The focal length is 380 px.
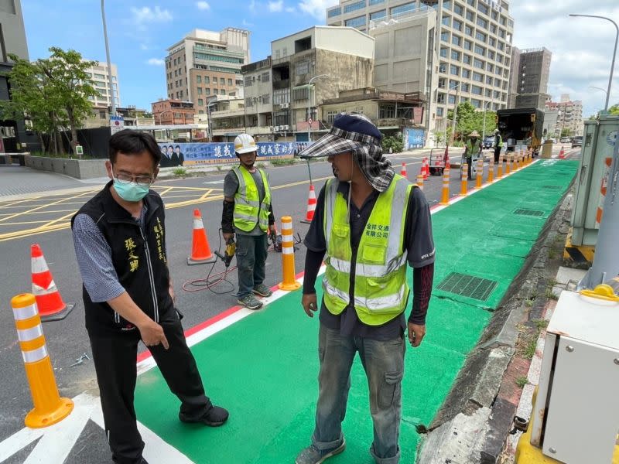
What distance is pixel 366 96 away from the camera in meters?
50.8

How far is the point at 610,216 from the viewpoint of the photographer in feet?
11.8

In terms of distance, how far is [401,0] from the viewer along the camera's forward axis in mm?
75000

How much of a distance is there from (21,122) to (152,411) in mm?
34242

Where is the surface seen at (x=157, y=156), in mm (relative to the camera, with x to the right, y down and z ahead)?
(-846, -420, 2131)

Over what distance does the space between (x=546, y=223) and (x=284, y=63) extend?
61.4 meters

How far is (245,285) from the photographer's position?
4.56 meters

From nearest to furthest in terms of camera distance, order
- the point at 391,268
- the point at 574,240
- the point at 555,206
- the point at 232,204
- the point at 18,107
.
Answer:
the point at 391,268
the point at 232,204
the point at 574,240
the point at 555,206
the point at 18,107

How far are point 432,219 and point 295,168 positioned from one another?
1580 centimetres

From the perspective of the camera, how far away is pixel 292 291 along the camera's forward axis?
498 centimetres

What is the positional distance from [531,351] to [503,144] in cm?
2275

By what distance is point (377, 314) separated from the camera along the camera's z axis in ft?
6.51

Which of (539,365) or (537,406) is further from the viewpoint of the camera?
(539,365)

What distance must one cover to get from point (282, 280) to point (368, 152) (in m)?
3.81

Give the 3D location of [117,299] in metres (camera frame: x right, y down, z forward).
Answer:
(-0.97, 0.34, 1.95)

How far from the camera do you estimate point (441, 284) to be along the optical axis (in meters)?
5.14

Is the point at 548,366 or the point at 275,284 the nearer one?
the point at 548,366

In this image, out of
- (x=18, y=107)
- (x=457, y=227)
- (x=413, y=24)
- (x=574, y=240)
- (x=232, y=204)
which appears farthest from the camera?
(x=413, y=24)

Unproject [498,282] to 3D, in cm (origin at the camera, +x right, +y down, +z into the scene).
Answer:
(258, 69, 523)

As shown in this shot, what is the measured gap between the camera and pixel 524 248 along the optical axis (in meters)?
6.65

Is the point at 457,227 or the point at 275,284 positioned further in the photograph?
the point at 457,227

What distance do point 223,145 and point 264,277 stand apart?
830 inches

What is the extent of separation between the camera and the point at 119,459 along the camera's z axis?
7.38 feet
